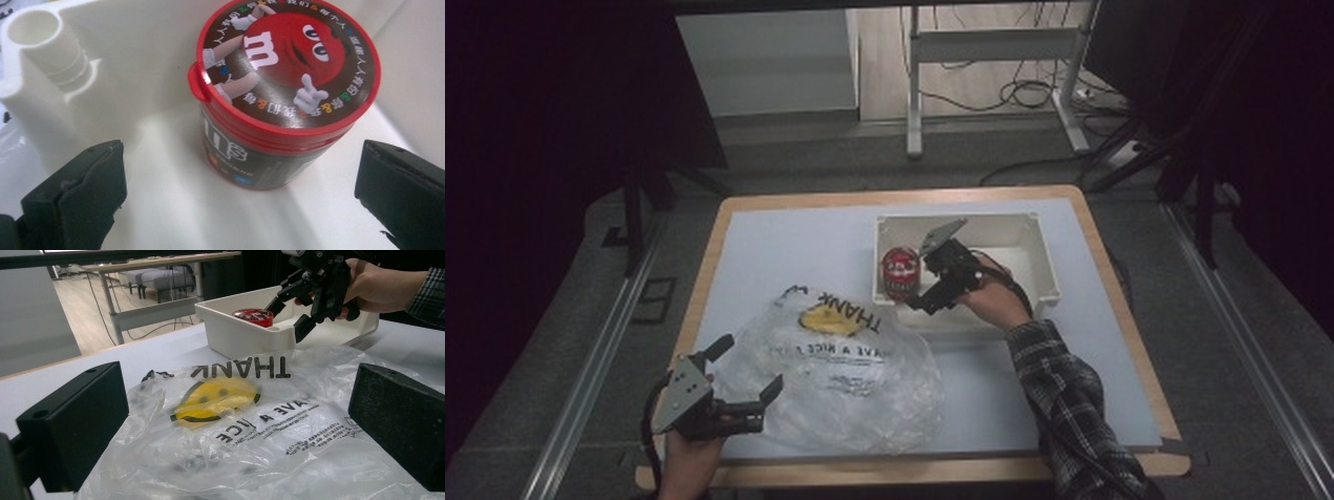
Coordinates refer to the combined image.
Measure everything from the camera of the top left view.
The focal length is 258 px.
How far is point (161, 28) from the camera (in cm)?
10.9
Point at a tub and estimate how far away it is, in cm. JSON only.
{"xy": [288, 83], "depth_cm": 8.1}
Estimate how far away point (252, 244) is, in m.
0.13
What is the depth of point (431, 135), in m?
0.15
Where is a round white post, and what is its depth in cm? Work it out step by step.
Position in the image: (41, 38)
Edge pixels: (36, 64), (70, 30)
Size in pixels = sqrt((70 - 36)^2 + (64 - 30)^2) = 48 px
Physical size ≈ 1.6 cm
Distance from the camera = focal length * physical size / size in pixels = 258 * 1.6 / 48 = 8.6 cm
